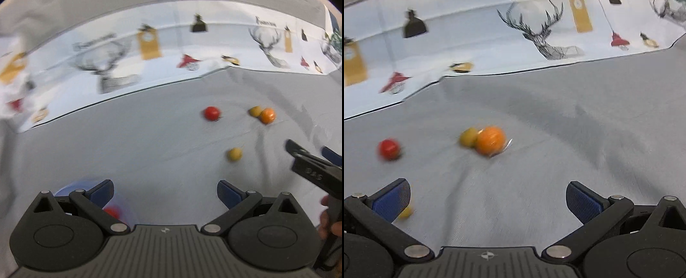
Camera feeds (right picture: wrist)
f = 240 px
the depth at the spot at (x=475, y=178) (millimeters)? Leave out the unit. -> 278
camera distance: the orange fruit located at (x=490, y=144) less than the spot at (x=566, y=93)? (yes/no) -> Yes
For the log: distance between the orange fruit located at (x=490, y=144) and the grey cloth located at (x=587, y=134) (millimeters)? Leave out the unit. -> 132
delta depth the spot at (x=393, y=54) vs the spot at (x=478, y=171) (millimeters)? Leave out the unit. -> 179
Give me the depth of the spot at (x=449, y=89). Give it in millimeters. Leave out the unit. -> 404
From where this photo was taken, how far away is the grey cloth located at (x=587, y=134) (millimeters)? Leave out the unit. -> 318
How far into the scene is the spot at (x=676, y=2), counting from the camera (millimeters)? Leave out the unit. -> 641
